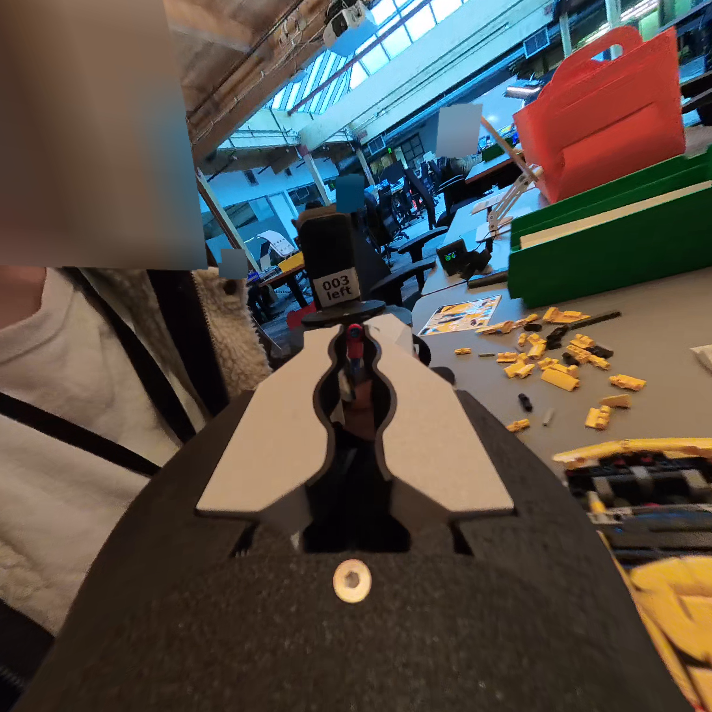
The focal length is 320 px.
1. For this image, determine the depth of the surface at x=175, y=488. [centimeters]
Roughly 6.7 cm
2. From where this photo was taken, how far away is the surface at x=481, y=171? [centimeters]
Roughly 258.8 cm
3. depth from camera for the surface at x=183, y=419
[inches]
Roughly 12.3 in
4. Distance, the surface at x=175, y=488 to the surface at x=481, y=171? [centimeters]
Roughly 312.4 cm
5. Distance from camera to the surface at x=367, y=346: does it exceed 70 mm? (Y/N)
Y
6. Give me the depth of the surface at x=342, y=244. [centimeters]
Roughly 26.4 cm
